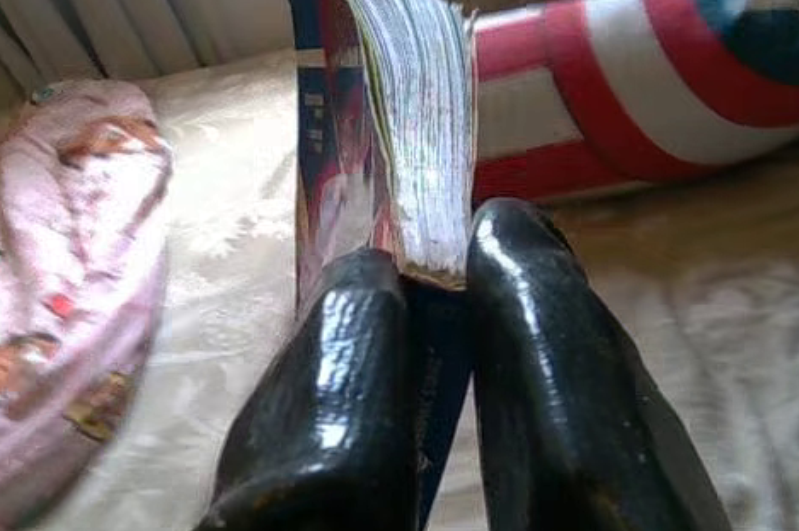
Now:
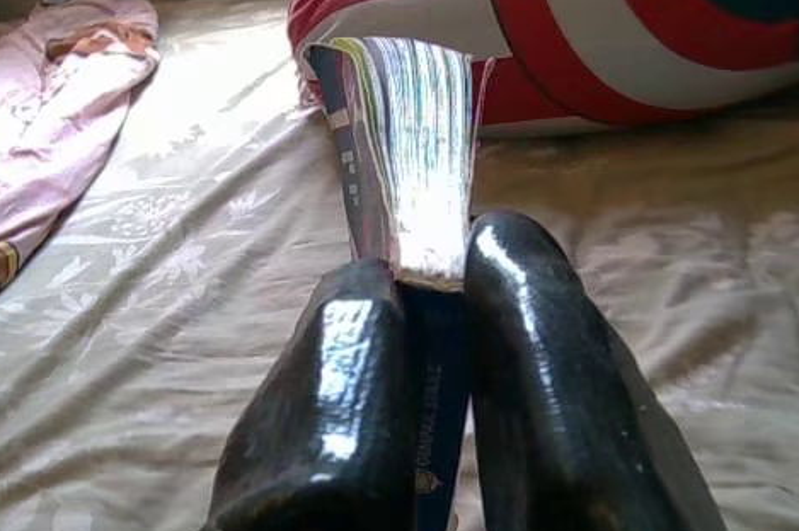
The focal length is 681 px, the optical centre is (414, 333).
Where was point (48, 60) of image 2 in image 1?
[62, 163]
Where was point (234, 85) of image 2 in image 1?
[262, 170]
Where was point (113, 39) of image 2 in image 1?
[124, 136]
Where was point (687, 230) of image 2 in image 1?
[767, 281]
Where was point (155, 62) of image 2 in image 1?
[170, 151]
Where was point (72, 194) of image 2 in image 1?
[156, 311]
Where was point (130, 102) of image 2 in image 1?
[160, 198]
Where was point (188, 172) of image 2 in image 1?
[259, 271]
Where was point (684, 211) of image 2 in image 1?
[759, 262]
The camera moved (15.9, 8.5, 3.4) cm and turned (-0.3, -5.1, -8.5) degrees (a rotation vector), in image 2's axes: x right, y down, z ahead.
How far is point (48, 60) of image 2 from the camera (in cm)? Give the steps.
In image 1: (62, 163)
Lens distortion: small
Corrected for the turn = (62, 163) rotated by (0.3, 5.1, 8.5) degrees = (163, 122)
Parallax in x = 163 - 48 = 115 px
Pixels from centre = 163 - 414 = -251 px
Depth = (focal length * move right - pixels from centre * move ahead) / parallax = (681 * 15.9 - (-251) * 3.4) / 115 = (10827.9 - (-853.4)) / 115 = 11681.3 / 115 = 101.6 cm
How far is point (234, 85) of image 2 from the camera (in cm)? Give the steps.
In image 1: (262, 170)
Lens distortion: small
Corrected for the turn = (262, 170) rotated by (0.3, 5.1, 8.5) degrees = (350, 153)
Parallax in x = 350 - 234 = 116 px
Pixels from centre = 350 - 414 = -64 px
Depth = (focal length * move right - pixels from centre * move ahead) / parallax = (681 * 15.9 - (-64) * 3.4) / 116 = (10827.9 - (-217.6)) / 116 = 11045.5 / 116 = 95.2 cm
